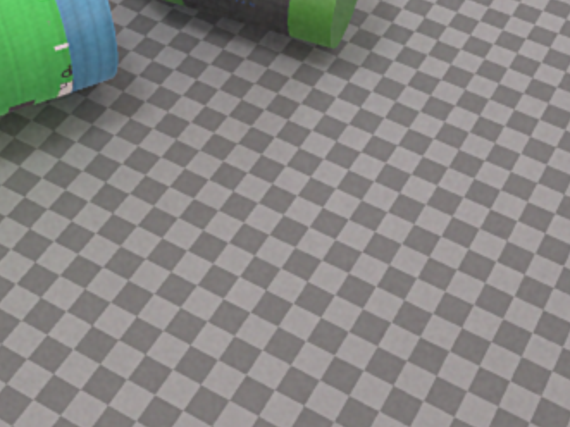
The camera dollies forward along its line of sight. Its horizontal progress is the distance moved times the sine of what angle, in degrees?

38°.

